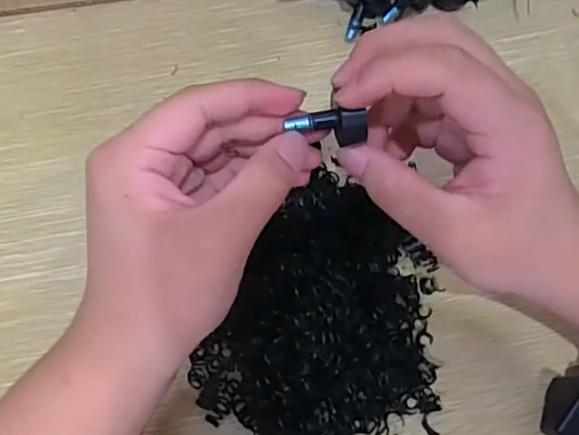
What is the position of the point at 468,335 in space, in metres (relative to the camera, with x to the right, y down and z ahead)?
(0.093, 0.061, 0.300)

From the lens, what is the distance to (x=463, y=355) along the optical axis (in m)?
0.296

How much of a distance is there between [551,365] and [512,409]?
0.031 meters

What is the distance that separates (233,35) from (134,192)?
195 millimetres

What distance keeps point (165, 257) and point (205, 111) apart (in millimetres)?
58

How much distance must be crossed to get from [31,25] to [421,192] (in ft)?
0.929

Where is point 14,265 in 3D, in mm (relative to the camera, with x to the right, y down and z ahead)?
(-153, 27, 320)

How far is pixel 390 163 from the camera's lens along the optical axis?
9.64 inches

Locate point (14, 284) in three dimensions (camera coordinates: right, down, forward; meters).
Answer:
(-0.151, 0.037, 0.315)

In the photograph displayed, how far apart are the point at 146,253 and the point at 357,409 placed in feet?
0.456

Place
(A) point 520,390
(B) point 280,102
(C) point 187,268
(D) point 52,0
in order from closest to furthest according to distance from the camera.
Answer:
1. (C) point 187,268
2. (B) point 280,102
3. (A) point 520,390
4. (D) point 52,0

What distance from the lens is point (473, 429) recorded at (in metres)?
0.284

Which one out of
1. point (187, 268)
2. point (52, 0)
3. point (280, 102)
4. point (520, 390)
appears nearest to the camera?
point (187, 268)

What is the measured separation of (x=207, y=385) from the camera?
0.948 ft

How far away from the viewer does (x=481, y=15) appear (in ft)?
1.226

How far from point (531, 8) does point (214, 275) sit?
292 millimetres

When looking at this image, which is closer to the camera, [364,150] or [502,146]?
[502,146]

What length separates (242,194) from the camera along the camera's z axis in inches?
8.46

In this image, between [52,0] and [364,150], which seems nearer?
[364,150]

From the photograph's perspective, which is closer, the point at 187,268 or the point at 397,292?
the point at 187,268

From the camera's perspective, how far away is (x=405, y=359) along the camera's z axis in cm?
29.4

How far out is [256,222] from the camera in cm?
21.8

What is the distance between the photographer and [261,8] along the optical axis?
0.382 m
